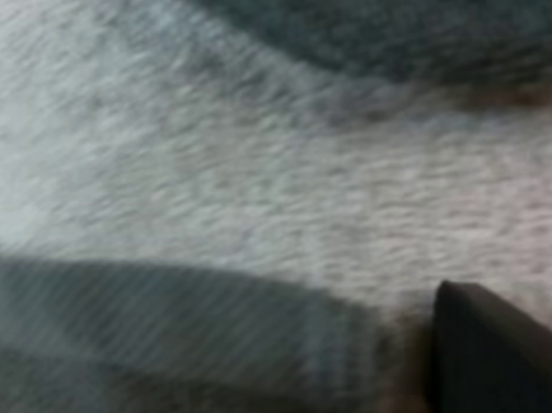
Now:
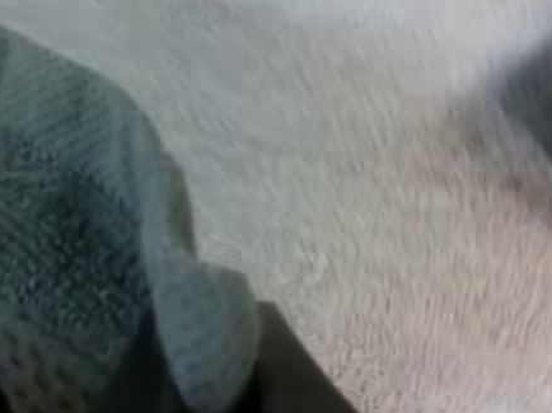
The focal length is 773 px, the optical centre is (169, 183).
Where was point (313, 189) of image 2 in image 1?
out of view
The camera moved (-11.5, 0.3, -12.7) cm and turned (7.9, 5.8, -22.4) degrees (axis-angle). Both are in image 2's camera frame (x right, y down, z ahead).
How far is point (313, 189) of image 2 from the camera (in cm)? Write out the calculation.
Match in image 1: out of view, so can't triangulate
Estimated depth ≈ 28.2 cm
